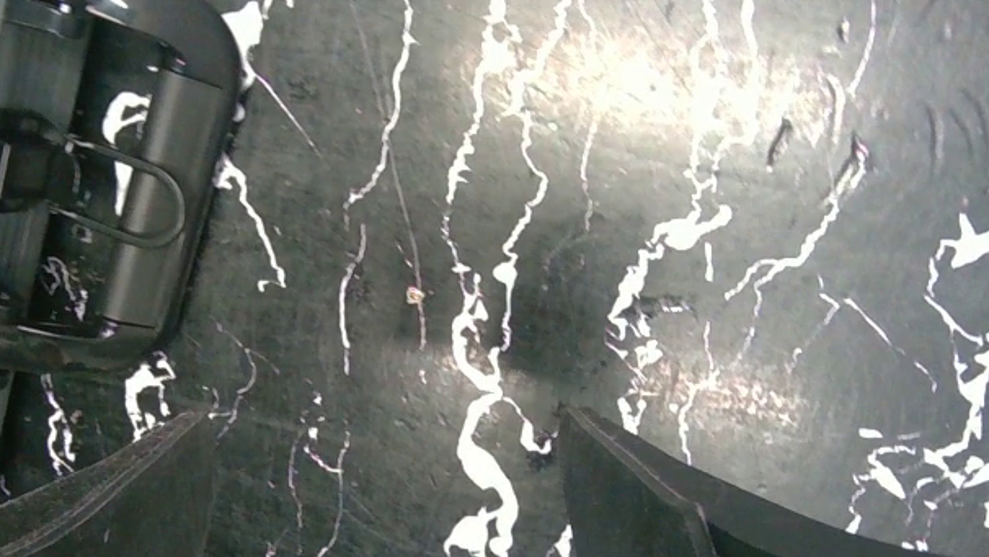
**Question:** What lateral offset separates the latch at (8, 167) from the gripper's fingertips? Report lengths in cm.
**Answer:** 11.6 to the left

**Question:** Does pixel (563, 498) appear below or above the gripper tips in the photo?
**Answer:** below

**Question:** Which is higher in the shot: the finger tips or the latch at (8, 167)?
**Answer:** the latch at (8, 167)

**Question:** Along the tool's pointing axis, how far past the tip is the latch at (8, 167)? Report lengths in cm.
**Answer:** 9.7

